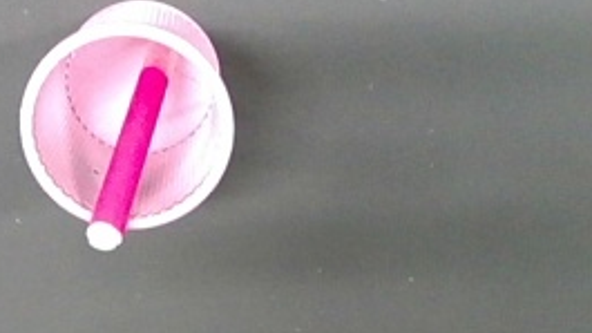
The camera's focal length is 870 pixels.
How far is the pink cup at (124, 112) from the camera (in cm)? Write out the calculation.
Real size ≈ 8.9 cm
Edges: (82, 28), (177, 218)
Size in pixels = sqrt((177 - 82)^2 + (218 - 28)^2) = 212 px
Depth = focal length * real size / size in pixels = 870 * 8.9 / 212 = 36.5 cm
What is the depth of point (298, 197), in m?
0.478
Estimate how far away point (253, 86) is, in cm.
45.5
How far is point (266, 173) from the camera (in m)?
0.473
